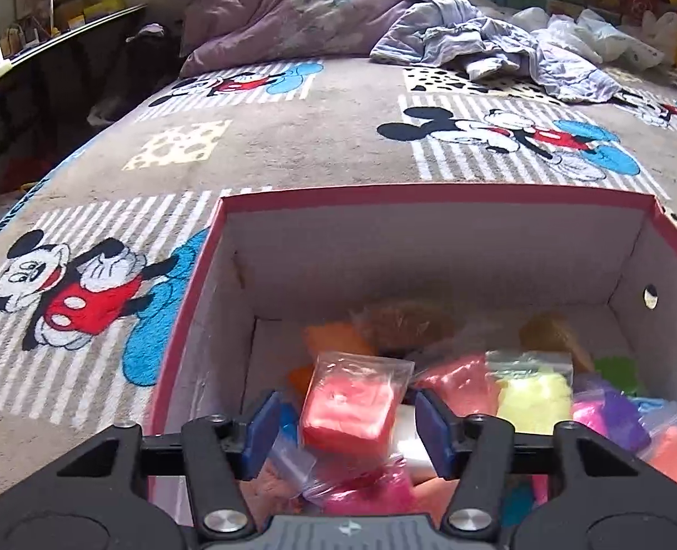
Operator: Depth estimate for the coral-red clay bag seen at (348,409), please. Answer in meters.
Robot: 0.173m
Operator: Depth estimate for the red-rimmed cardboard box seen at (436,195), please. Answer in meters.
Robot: 0.226m
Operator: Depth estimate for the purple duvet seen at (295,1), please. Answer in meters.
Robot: 0.830m
